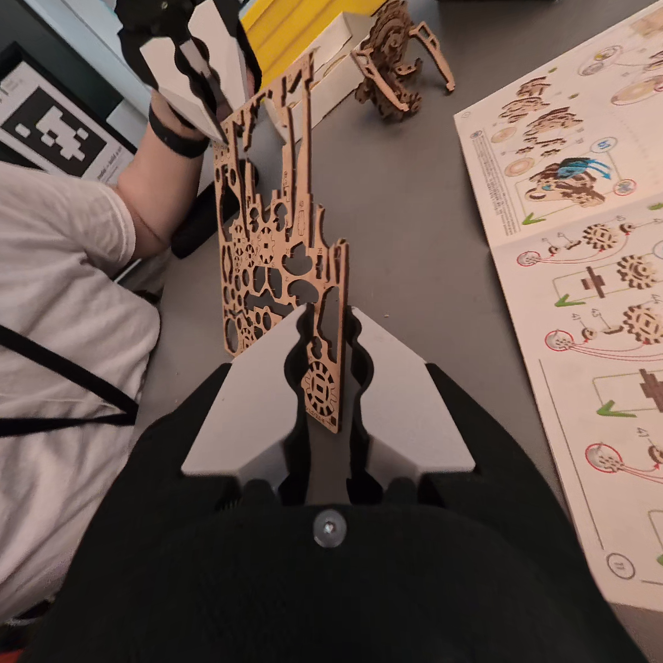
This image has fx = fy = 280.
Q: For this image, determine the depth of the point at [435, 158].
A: 227 mm
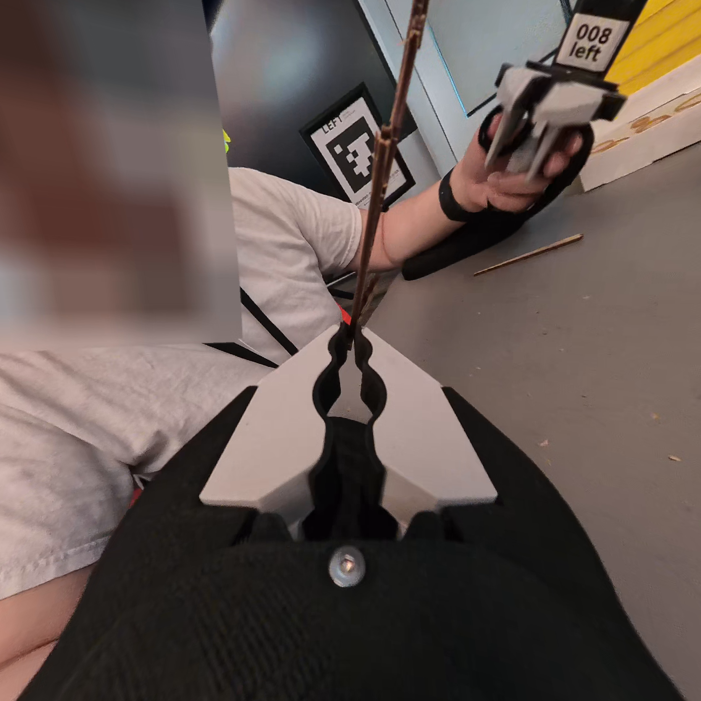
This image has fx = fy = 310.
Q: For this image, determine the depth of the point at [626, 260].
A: 232 mm
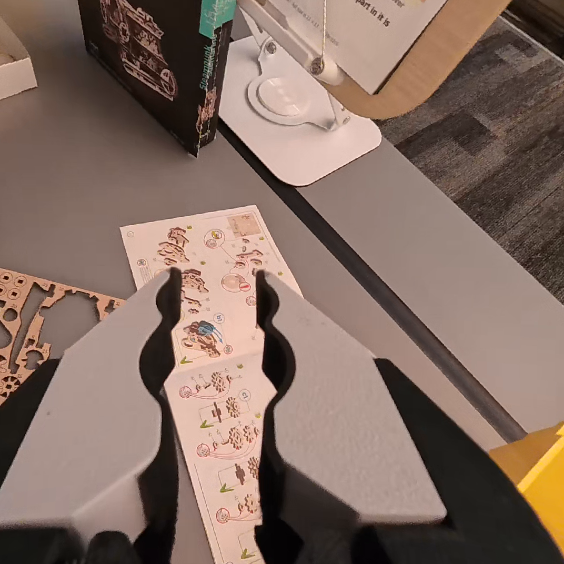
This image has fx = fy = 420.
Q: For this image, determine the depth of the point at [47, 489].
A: 61 mm
